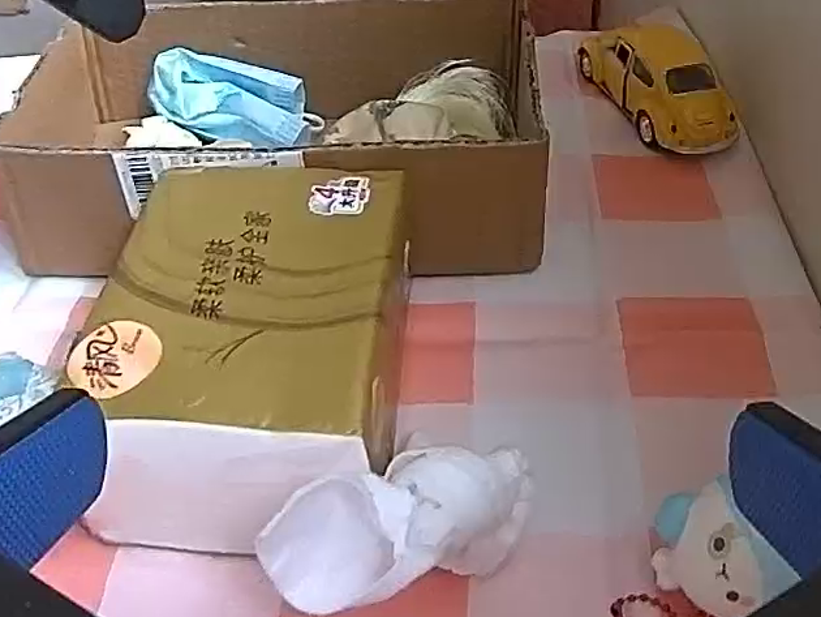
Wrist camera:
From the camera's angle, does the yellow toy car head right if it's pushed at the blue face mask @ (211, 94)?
no
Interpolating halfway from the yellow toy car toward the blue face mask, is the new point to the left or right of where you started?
left
